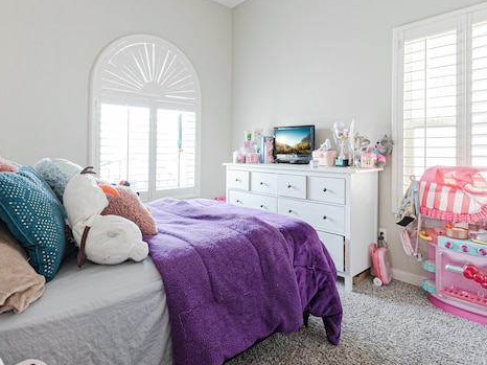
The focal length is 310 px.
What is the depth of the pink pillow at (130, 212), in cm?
147.2
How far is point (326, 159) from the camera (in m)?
2.81
